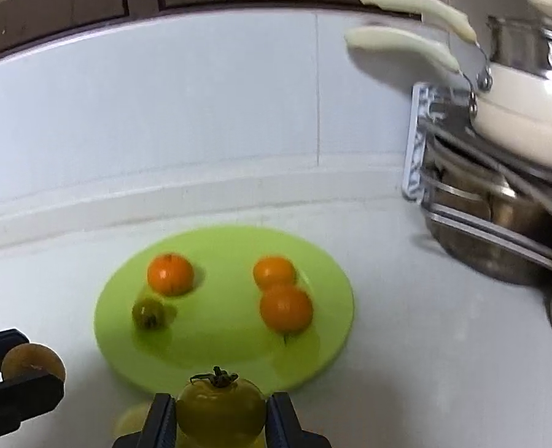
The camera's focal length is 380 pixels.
Query: For the log: distance between the green plate near (215, 346) and the green persimmon near (221, 415)? Measure in millimetres.
Result: 186 millimeters
Query: Judging by depth only, is the green plate near (215, 346) nearer to the viewer than the green persimmon near (221, 415)? Answer yes or no.
Result: no
Query: How far off is the spot at pixel (102, 165) from whoever took this picture? Measure in millimetres.
Result: 434 millimeters
Query: The spot at pixel (108, 249) or the spot at pixel (288, 176): which one is farther away from the camera?
Result: the spot at pixel (288, 176)
Query: Depth of the spot at pixel (282, 23) from the viewer? Measure in millimetres.
Result: 398 millimeters
Query: In the actual world, the spot at pixel (173, 94) is how far from the spot at pixel (108, 249)? Measure in millimetres.
Result: 199 millimeters
Query: Can you tell me whether the spot at pixel (173, 94) or the spot at pixel (363, 194) is closer to the camera?
Result: the spot at pixel (173, 94)
